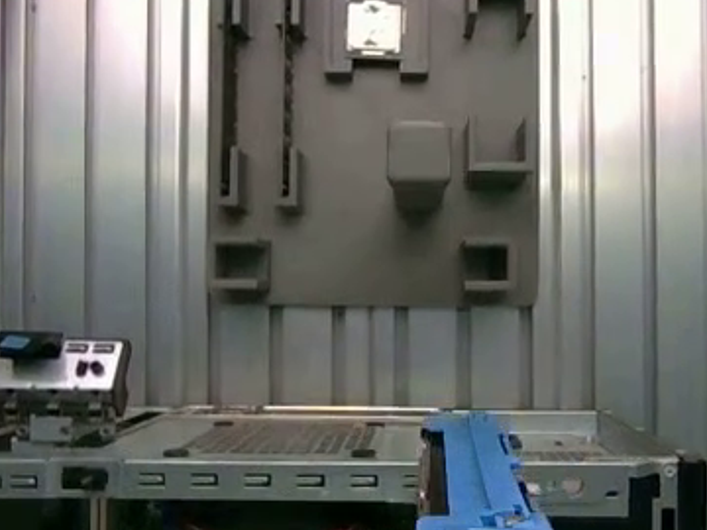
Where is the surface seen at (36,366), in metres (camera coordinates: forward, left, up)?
(0.377, 0.148, -0.048)

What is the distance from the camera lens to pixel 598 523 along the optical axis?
1.049 feet

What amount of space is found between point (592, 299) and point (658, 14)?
0.188 m

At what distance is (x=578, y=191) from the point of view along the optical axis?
483 mm

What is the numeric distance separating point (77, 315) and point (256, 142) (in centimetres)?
15.8

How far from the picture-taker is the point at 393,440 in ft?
1.201

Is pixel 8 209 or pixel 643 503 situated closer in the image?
pixel 643 503

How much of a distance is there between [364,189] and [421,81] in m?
0.077

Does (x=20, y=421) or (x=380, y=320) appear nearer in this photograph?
(x=20, y=421)

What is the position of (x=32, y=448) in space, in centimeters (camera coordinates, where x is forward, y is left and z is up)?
(35.8, 14.3, -8.2)

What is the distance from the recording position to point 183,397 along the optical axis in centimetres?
49.8

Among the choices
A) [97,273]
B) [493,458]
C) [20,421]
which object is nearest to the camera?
[493,458]

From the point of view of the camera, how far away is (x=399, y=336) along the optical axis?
1.608 ft

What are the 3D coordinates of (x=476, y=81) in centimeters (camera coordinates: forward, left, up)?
(48.8, -7.8, 11.5)

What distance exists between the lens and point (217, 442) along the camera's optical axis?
1.193 feet

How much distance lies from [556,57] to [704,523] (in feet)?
0.991

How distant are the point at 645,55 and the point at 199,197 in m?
0.298

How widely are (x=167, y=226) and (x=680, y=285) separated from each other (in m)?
0.327

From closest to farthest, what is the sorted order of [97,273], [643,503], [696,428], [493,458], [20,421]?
[493,458]
[643,503]
[20,421]
[696,428]
[97,273]

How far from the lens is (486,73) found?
1.599ft

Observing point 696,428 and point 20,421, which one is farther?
point 696,428

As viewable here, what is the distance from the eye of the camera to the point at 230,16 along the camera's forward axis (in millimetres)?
479

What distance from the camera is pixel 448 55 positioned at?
1.606ft
